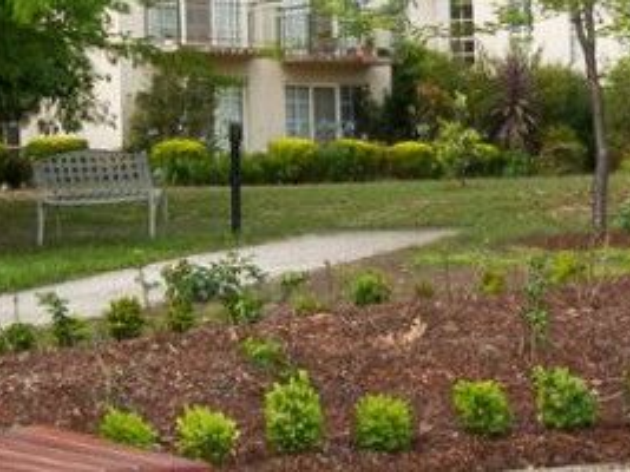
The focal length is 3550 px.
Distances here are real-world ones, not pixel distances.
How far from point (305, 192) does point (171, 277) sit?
9.97 metres

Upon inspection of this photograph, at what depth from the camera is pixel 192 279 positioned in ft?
26.1

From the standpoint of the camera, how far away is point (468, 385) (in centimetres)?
546

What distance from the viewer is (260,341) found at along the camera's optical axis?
664 centimetres

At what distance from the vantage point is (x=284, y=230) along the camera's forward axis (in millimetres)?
14282

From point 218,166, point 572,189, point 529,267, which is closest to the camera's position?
point 529,267

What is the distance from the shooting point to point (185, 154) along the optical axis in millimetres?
19480

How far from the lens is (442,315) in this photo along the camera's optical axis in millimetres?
7741

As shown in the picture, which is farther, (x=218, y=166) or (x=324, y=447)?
(x=218, y=166)

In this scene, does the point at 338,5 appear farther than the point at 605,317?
Yes

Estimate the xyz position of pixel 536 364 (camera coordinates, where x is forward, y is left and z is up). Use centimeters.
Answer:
(666, -42, -24)

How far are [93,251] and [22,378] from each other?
648cm

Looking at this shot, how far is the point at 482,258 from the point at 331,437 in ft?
15.0

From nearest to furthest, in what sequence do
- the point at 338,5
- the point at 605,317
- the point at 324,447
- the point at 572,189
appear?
1. the point at 324,447
2. the point at 605,317
3. the point at 338,5
4. the point at 572,189

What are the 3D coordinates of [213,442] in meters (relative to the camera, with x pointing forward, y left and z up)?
(5.04, 0.14, -0.29)

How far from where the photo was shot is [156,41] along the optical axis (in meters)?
16.2

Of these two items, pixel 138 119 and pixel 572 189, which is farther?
pixel 138 119

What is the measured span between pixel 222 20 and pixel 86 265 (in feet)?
19.5

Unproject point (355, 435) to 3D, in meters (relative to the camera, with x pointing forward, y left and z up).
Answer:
(5.36, -0.06, -0.30)

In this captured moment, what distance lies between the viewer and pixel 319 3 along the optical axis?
10.8 meters

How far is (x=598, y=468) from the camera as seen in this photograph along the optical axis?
207 inches

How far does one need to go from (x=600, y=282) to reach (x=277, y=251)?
163 inches

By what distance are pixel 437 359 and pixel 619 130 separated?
8609 millimetres
